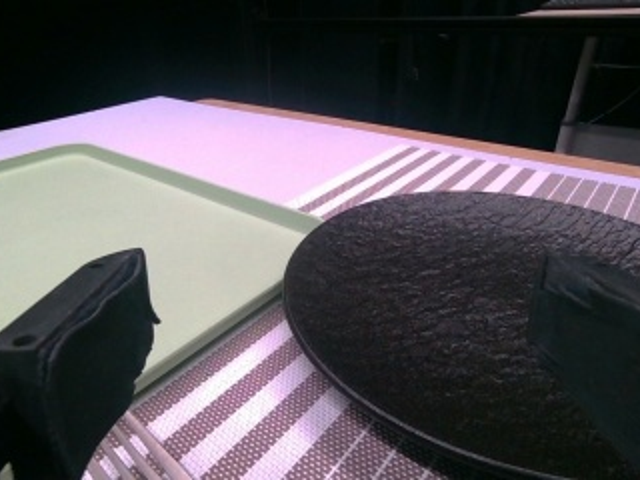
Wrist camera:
distance camera to the plate at x=435, y=301: 0.220 metres
farther one between the surface at x=517, y=67 and the surface at x=229, y=309: The surface at x=517, y=67
distant one of the surface at x=173, y=333, the surface at x=9, y=289: The surface at x=9, y=289
lens-to-surface at x=305, y=389 distance: 0.183 metres
distance camera to the surface at x=529, y=353: 0.187 metres
distance between the surface at x=229, y=309 and the plate at x=435, y=301: 0.105 metres
the surface at x=615, y=81 depth from viewpoint: 1.565 metres
